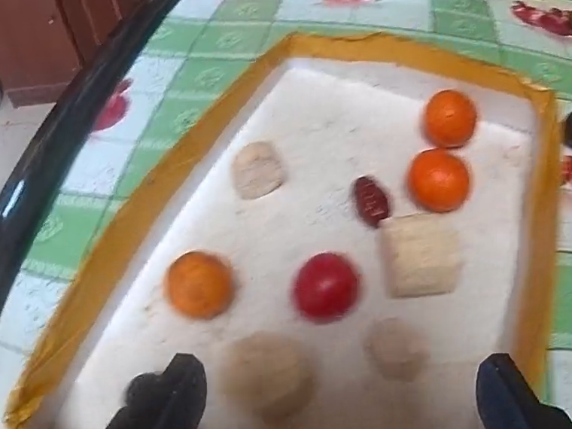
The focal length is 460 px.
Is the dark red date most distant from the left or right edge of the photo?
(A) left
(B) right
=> (A) left
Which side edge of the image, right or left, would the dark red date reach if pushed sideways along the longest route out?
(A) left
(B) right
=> (A) left
